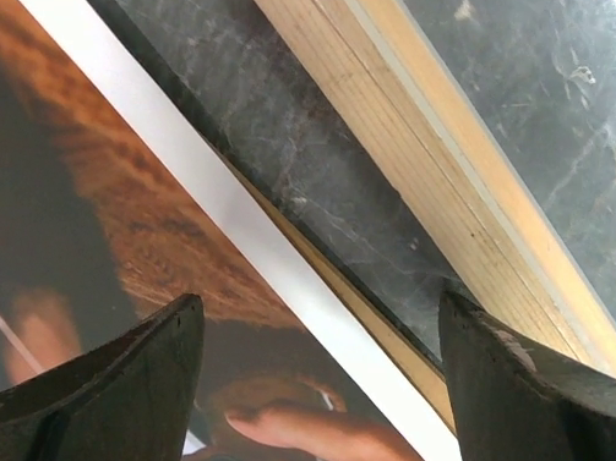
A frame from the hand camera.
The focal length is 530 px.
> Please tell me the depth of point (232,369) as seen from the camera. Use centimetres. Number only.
18.8
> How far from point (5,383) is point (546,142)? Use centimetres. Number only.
24.2
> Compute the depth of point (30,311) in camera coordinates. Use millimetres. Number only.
209
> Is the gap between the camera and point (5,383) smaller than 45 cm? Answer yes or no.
Yes.
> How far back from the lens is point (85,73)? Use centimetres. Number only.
14.8
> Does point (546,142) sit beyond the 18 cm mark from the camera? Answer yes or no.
No.
